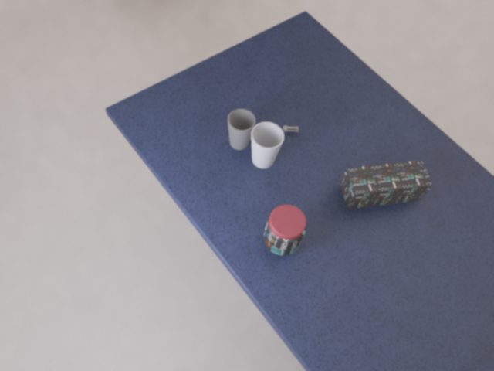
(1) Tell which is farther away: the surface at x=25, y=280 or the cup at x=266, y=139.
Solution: The surface at x=25, y=280.
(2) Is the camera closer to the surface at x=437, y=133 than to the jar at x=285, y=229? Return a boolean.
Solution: False
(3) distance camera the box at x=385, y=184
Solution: 114.4 cm.
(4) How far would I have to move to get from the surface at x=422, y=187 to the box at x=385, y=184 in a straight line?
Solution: 9.2 cm.
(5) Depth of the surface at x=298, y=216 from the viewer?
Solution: 105.8 cm.
